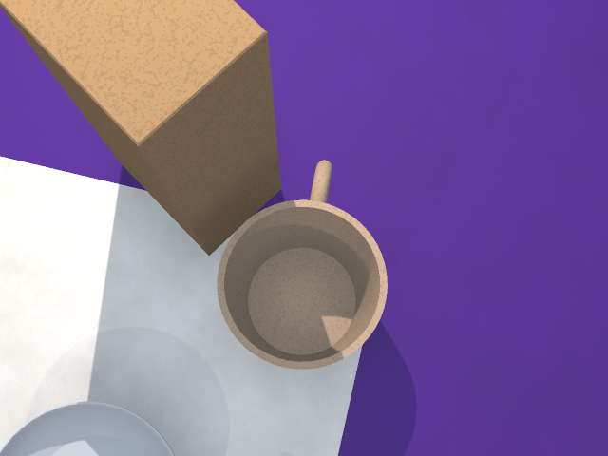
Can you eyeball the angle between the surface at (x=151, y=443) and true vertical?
49 degrees
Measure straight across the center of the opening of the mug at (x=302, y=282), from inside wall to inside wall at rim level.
8.9 centimeters
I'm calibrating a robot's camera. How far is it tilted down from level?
78 degrees
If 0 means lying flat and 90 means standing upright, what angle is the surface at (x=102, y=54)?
0 degrees
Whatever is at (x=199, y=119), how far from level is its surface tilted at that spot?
90 degrees
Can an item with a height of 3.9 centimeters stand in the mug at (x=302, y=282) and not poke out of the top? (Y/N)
Y
